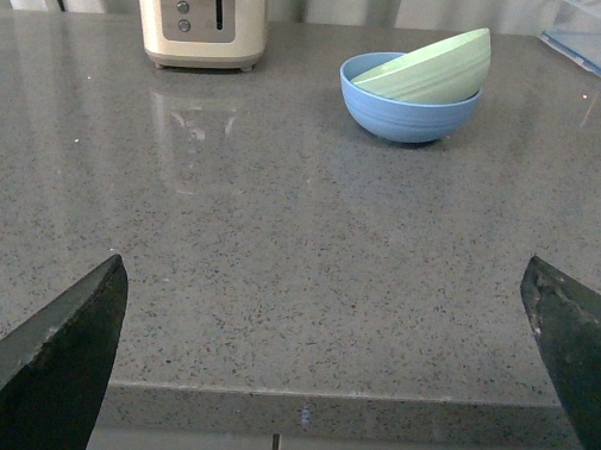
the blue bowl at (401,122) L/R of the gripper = Right.
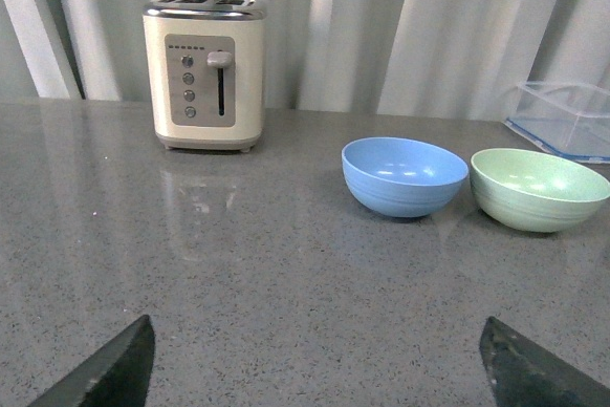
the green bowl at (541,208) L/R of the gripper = Right.
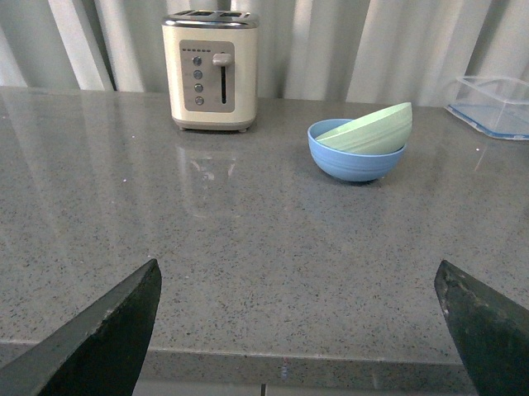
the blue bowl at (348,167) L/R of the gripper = Right.
